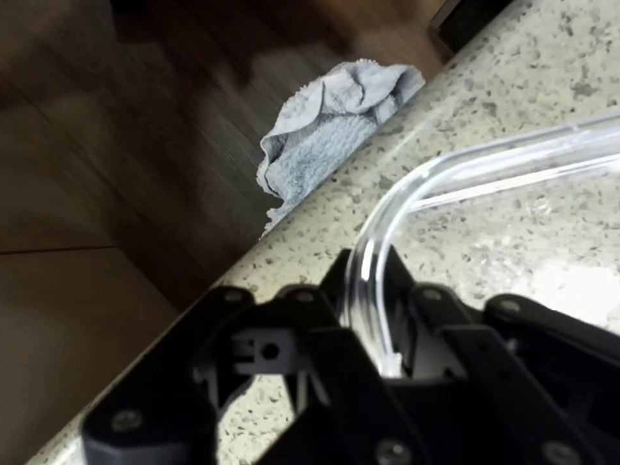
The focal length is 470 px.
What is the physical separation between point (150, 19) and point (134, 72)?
4.82 inches

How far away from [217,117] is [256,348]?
0.995 meters

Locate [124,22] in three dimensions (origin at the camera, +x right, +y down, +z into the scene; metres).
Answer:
(-0.408, -0.462, 1.019)

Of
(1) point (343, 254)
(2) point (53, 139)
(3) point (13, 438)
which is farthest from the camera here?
(2) point (53, 139)

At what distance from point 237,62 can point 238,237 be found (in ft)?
1.277

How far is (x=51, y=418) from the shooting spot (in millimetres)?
359

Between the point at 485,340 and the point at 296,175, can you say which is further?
the point at 296,175

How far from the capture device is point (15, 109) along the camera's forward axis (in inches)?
38.94

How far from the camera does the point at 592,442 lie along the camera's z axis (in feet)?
0.275

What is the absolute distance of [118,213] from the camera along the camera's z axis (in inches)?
39.85

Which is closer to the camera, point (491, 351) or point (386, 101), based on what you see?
point (491, 351)

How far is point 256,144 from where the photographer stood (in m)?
1.050

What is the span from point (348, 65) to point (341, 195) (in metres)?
0.118

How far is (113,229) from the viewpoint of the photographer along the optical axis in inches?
39.76

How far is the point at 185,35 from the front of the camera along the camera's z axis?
3.387 feet

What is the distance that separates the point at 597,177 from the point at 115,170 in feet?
3.211

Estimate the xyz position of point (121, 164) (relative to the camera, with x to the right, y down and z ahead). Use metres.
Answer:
(-0.415, -0.150, 1.015)

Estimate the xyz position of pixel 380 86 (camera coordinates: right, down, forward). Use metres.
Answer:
(0.040, -0.084, 0.275)

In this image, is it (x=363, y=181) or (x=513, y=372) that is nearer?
(x=513, y=372)

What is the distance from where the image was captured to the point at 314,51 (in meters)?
1.062

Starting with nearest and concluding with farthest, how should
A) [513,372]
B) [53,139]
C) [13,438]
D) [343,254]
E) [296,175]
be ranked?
[513,372], [343,254], [296,175], [13,438], [53,139]

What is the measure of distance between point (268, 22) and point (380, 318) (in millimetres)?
1040

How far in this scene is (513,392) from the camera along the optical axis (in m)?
0.086
